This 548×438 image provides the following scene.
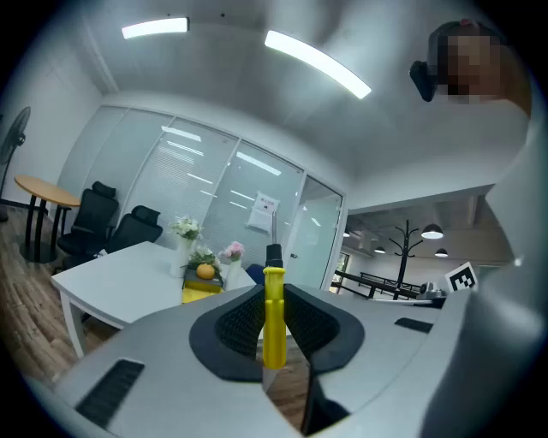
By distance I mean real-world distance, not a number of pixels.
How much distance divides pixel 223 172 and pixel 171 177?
67.5cm

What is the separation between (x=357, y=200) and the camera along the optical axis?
7.265ft

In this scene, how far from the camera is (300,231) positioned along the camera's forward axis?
6.717 feet

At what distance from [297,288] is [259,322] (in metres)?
0.04

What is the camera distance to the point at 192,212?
1.41m

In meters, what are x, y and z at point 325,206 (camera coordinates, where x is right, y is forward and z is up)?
(0.945, 2.256, 0.261)

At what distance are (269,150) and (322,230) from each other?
5.241 ft

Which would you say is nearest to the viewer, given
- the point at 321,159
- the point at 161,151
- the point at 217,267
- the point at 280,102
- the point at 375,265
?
the point at 217,267

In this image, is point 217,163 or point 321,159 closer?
point 217,163

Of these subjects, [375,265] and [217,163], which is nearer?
[217,163]

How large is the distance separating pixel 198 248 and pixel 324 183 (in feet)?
7.01

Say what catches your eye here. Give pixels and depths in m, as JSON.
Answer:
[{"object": "yellow-handled screwdriver", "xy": [275, 318], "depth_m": 0.094}]

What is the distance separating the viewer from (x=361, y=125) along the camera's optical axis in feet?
5.37

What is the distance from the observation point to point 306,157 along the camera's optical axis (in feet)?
6.77

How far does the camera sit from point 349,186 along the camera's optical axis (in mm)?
2390

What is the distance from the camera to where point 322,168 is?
2.17 m

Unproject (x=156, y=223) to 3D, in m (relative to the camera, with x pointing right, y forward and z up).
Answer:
(-1.206, 1.049, -0.030)

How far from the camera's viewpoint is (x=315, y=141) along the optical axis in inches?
86.51
